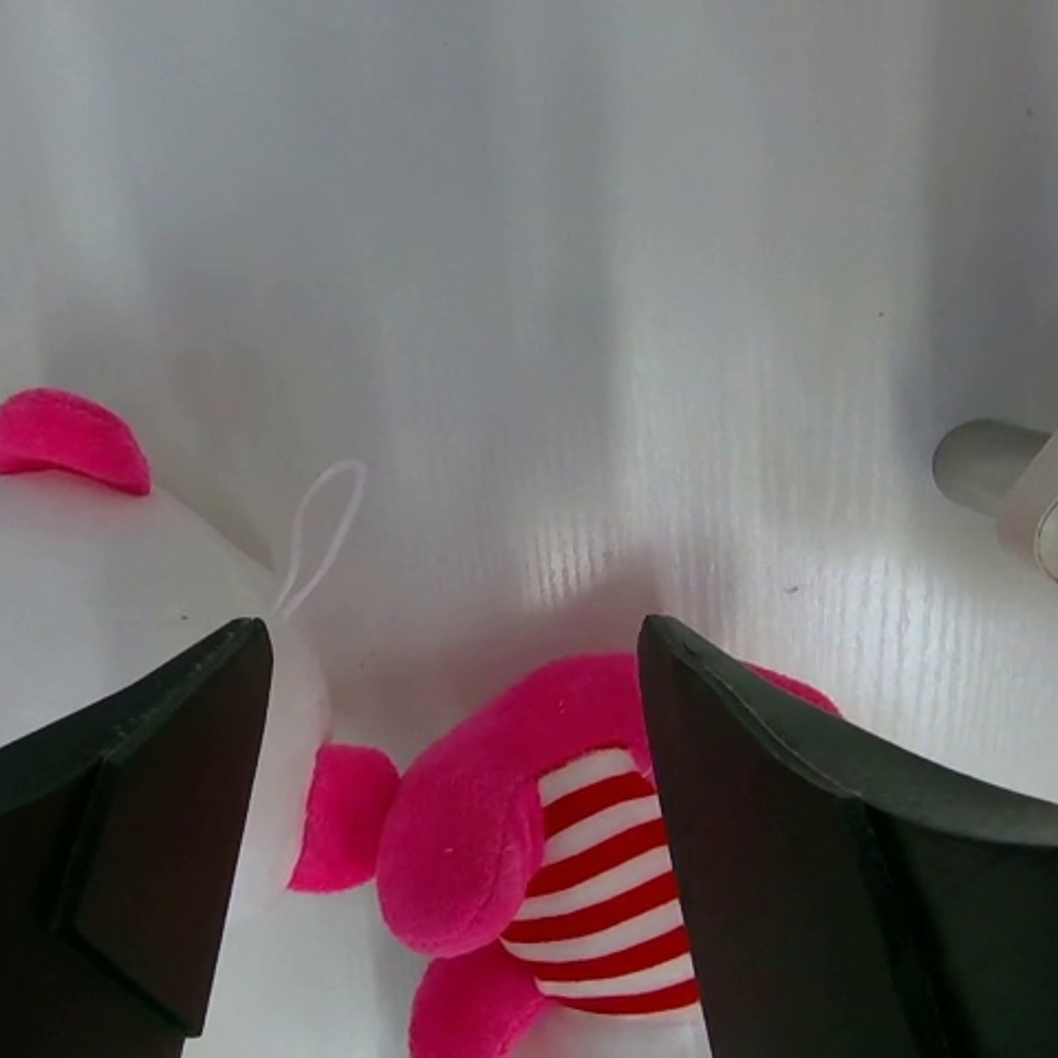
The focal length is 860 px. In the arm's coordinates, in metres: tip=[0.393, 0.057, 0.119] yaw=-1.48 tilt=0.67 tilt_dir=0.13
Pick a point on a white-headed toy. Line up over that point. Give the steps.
White-headed toy: pixel (40, 629)
Spot straight below the gripper: (466, 527)
Error right in the image ≈ -0.085 m
Error up in the image ≈ -0.006 m
Image right, in the arm's axes = (cos(yaw), sin(yaw)) = (cos(-1.48), sin(-1.48)) = (0.091, -0.996)
Image up, in the arm's axes = (-sin(yaw), cos(yaw)) = (0.996, 0.091)
Move = error right × image right + error up × image up = -0.085 × (0.091, -0.996) + (-0.006) × (0.996, 0.091) = (-0.014, 0.084) m
Target = tip + move = (0.393, 0.057) + (-0.014, 0.084) = (0.379, 0.141) m
Distance to move = √((-0.014)² + 0.084²) = 0.085 m
Lined up before moving (within 0.02 m)? 0.085 ≥ 0.02, so no
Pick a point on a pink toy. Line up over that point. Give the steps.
Pink toy: pixel (578, 847)
Spot straight below the gripper: (466, 527)
Error right in the image ≈ 0.029 m
Error up in the image ≈ -0.067 m
Image right, in the arm's axes = (cos(yaw), sin(yaw)) = (cos(-1.48), sin(-1.48)) = (0.091, -0.996)
Image up, in the arm's axes = (-sin(yaw), cos(yaw)) = (0.996, 0.091)
Move = error right × image right + error up × image up = 0.029 × (0.091, -0.996) + (-0.067) × (0.996, 0.091) = (-0.064, -0.035) m
Target = tip + move = (0.393, 0.057) + (-0.064, -0.035) = (0.329, 0.022) m
Distance to move = √((-0.064)² + (-0.035)²) = 0.073 m
Lined up before moving (within 0.02 m)? 0.073 ≥ 0.02, so no
